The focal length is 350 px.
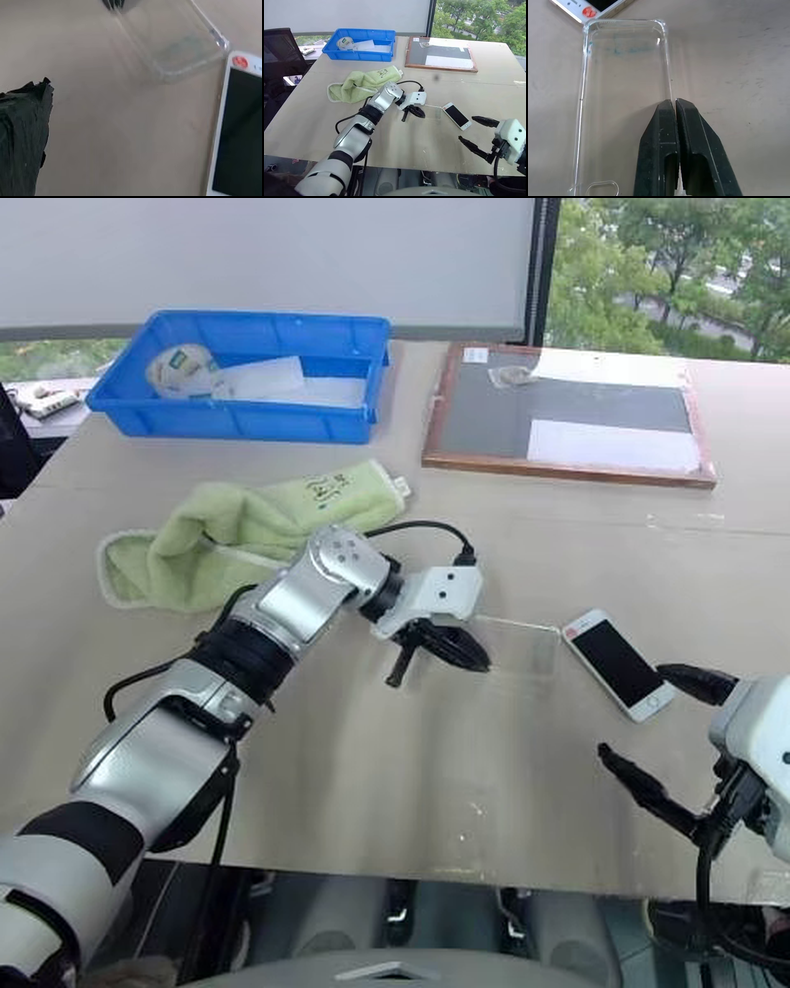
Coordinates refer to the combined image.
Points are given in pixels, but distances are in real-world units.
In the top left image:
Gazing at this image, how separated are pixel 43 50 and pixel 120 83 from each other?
52 millimetres

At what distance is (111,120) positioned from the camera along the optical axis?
0.21 m

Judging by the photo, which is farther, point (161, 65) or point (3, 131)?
point (161, 65)

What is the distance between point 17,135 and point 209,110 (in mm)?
163

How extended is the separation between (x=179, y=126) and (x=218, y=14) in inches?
3.65

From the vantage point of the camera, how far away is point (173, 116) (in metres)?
0.21

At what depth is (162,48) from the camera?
232 mm

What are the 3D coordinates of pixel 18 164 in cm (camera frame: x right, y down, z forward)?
(-2.4, 1.4, 7.5)

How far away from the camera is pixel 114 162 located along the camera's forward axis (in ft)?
0.64

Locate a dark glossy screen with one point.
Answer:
(253, 146)

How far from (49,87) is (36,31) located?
0.437ft

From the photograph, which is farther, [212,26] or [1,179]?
[212,26]

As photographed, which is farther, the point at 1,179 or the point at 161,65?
the point at 161,65

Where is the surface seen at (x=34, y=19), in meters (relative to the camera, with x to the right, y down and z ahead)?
(-0.063, -0.052, 0.227)

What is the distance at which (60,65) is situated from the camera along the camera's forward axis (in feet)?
0.71

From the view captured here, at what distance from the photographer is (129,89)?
0.22m

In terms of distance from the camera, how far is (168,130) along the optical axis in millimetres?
209

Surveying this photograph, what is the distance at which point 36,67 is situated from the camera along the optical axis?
21.3cm
